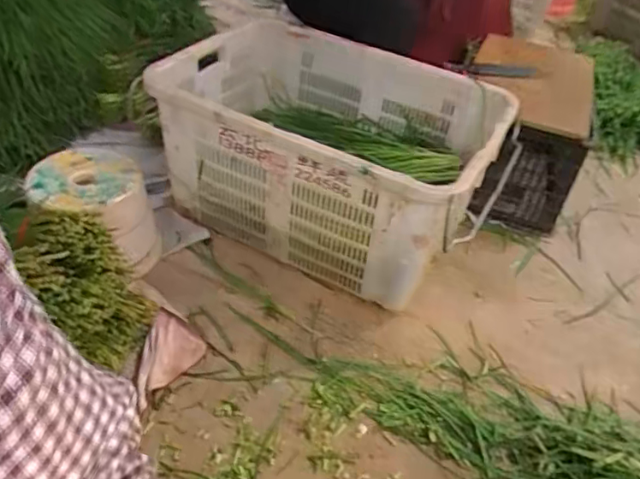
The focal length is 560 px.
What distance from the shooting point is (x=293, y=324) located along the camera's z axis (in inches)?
43.44

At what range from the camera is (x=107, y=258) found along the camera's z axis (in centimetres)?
92.6

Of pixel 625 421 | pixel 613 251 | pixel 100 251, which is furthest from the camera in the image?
pixel 613 251

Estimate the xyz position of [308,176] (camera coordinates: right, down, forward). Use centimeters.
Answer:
(-2.0, -11.1, 99.2)

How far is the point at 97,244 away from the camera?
898 millimetres

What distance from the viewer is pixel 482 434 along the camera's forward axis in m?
0.954

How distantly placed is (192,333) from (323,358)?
0.823 ft

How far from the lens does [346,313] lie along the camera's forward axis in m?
1.127

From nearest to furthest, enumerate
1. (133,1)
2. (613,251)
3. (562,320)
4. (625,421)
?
(625,421)
(562,320)
(613,251)
(133,1)

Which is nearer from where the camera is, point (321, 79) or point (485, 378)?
point (485, 378)

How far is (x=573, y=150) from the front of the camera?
1289mm

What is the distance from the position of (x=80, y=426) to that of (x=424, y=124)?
1.105 metres

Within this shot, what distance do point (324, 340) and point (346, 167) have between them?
36.0cm

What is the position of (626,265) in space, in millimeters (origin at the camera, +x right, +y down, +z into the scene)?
(751, 64, 1374)

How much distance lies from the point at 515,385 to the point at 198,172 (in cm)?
74.2

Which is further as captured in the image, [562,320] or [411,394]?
[562,320]

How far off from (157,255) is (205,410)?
420mm

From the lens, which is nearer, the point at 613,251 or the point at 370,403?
the point at 370,403

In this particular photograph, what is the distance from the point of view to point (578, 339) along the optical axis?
117.1 cm

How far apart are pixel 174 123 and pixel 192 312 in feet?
1.198

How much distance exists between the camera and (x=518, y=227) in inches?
55.73

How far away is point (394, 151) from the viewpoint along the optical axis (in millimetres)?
1248

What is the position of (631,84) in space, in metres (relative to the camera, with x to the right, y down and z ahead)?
(1.020, -0.509, 1.840)
